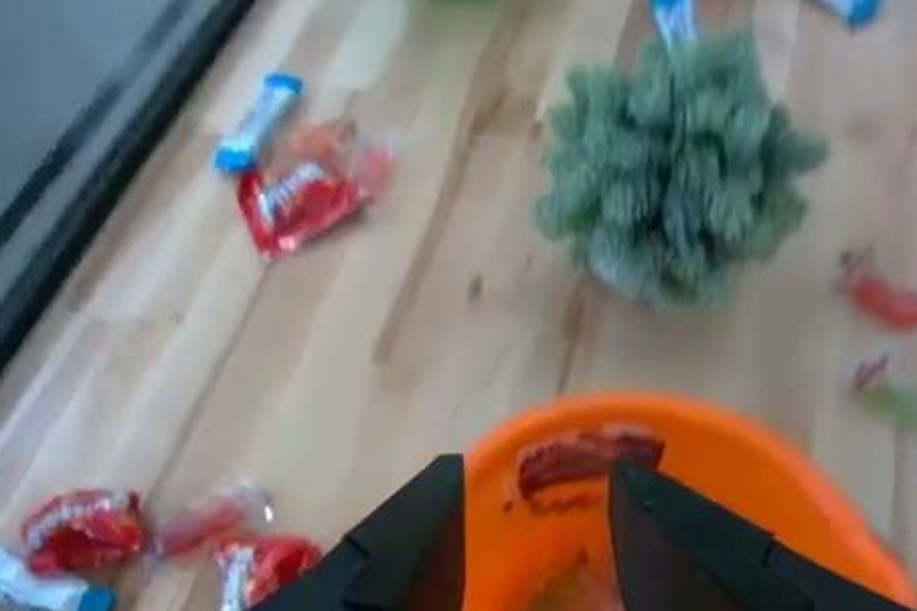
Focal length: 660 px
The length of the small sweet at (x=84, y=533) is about 6cm.
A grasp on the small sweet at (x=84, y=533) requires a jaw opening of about 4cm.
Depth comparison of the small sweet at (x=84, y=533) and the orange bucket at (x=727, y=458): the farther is the small sweet.
